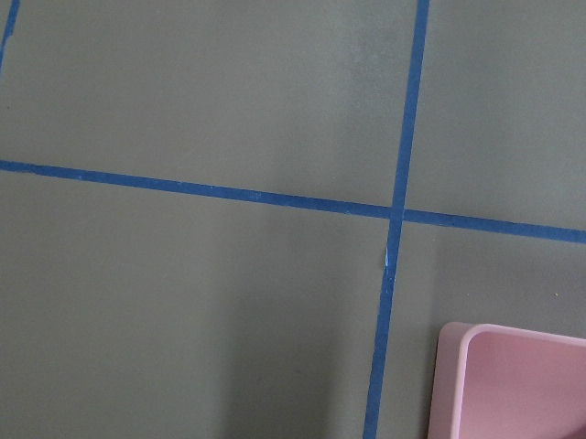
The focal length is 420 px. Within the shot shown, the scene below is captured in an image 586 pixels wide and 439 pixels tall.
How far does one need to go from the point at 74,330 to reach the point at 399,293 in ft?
0.922

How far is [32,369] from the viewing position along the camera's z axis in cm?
37.0

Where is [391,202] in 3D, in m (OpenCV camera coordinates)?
(0.081, -0.013, 0.351)

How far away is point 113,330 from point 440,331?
0.893 feet

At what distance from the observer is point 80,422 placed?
35.9cm

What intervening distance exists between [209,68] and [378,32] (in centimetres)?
15.5

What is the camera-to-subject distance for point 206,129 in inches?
14.99

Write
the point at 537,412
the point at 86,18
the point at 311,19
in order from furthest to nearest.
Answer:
1. the point at 86,18
2. the point at 311,19
3. the point at 537,412

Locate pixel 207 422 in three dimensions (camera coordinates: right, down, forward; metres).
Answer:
(-0.071, 0.168, 0.348)

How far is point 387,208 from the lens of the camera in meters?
0.351

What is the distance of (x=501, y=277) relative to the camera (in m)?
0.333

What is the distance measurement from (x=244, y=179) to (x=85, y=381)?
0.221 metres

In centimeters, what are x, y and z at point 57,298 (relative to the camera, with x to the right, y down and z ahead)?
(-21.1, 7.2, 37.6)

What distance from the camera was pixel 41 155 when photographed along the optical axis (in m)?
0.400

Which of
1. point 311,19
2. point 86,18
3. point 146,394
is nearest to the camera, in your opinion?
point 146,394

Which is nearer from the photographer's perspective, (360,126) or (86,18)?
(360,126)

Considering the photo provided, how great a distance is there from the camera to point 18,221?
0.393 m

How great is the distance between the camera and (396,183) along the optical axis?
352mm

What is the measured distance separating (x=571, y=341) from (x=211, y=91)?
1.079 feet

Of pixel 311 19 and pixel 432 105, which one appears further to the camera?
pixel 311 19

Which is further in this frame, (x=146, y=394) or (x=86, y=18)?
(x=86, y=18)

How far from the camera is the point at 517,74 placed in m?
0.350

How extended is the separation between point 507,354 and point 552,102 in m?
0.205
